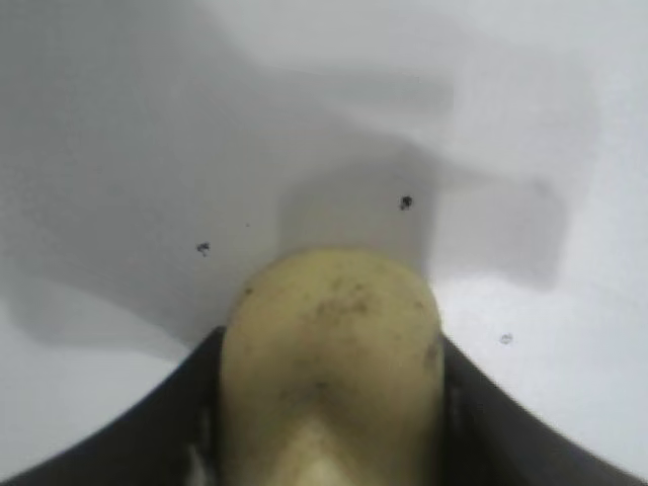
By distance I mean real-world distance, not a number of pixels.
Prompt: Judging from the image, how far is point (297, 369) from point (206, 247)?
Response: 3.7 cm

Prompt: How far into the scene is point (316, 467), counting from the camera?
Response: 8.1 cm

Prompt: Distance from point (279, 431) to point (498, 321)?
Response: 5.7 cm

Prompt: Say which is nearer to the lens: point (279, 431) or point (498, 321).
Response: point (279, 431)

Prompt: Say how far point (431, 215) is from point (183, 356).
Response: 6.4 cm

